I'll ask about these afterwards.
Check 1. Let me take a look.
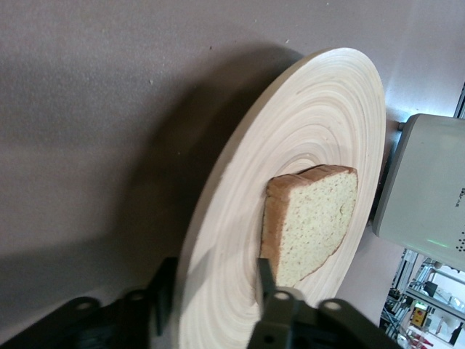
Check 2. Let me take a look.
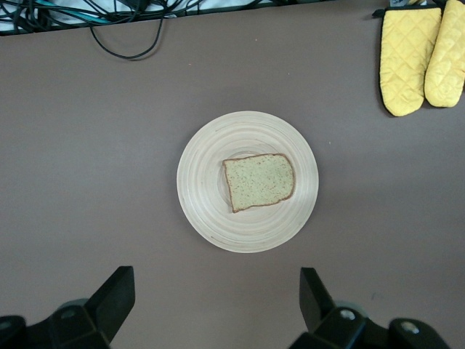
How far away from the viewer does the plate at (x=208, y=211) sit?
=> 619 mm
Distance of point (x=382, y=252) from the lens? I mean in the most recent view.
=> 657 mm
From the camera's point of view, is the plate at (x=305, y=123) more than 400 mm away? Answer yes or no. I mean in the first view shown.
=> no
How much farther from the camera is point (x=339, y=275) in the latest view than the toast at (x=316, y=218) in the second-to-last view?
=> 418 mm
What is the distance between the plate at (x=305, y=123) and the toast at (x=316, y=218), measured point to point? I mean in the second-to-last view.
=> 83 mm
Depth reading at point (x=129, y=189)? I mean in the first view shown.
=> 147 mm
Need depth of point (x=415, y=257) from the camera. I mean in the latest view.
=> 660 mm
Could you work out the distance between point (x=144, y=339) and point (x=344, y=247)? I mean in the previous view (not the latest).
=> 311 mm
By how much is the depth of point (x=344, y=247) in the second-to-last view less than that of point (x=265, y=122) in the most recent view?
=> 252 mm
